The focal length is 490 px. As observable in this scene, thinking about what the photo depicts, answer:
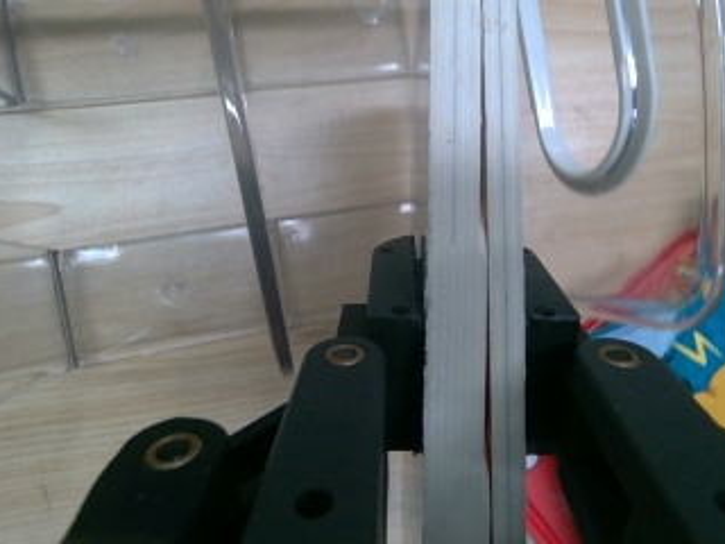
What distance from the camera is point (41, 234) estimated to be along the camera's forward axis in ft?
0.66

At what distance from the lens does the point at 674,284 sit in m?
0.23

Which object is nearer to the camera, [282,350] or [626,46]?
[626,46]

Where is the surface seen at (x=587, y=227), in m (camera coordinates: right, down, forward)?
(0.111, -0.022, 0.235)

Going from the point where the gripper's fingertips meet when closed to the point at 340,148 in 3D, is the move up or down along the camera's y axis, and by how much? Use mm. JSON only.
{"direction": "up", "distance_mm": 56}

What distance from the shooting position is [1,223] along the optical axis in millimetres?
200

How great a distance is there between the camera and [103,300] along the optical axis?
0.673ft

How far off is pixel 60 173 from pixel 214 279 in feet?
0.23

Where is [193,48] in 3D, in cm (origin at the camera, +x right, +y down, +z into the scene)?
(-6.9, -9.2, 20.8)

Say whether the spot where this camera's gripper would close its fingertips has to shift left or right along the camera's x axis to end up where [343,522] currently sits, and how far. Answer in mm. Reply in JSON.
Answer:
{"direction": "left", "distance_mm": 21}

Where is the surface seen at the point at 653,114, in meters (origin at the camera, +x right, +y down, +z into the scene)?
(0.058, -0.032, 0.093)

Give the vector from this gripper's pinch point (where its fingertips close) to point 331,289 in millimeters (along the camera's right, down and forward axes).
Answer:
(-32, 5, 108)

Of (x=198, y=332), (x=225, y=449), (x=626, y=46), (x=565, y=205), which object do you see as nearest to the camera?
(x=225, y=449)

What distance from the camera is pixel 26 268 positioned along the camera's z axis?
201 mm

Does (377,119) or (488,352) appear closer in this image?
(488,352)

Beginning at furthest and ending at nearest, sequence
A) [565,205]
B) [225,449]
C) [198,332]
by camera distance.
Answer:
[565,205] → [198,332] → [225,449]

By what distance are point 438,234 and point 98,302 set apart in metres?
0.17

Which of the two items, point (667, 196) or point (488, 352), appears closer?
point (488, 352)

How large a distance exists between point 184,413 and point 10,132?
5.08 inches

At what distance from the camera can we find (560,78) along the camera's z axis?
0.23m

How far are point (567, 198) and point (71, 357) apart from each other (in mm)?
229

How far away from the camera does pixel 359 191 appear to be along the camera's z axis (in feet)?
0.72

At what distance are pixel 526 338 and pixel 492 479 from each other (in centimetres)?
2.2

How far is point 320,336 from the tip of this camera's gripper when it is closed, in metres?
0.12

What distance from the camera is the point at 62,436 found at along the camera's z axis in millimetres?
204

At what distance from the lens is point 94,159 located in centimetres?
20.4
